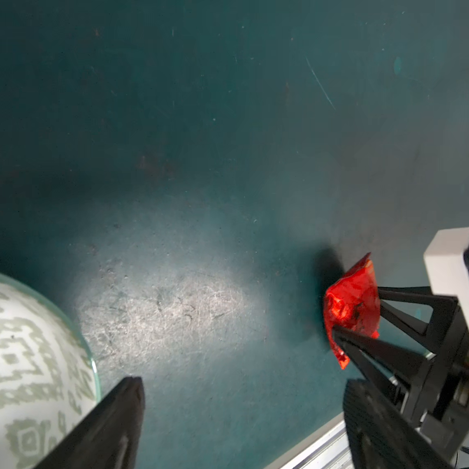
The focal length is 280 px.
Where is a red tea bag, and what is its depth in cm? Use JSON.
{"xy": [352, 302], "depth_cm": 24.2}
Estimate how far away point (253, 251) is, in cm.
20.6
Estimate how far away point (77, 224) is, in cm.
14.4
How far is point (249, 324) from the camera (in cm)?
21.4
